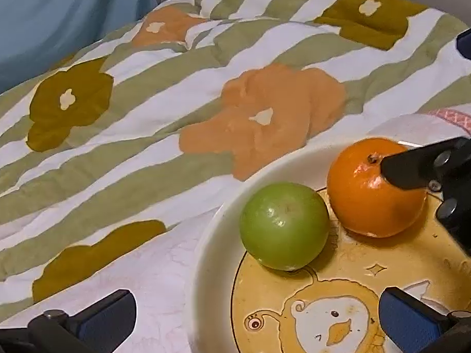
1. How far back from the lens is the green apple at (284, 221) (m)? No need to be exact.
Around 0.21 m
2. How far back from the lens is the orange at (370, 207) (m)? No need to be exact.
Around 0.21 m
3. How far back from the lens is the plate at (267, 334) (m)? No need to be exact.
Around 0.22 m
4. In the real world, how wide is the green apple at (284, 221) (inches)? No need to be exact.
Around 2 in
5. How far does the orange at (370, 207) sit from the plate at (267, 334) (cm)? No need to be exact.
Around 10 cm
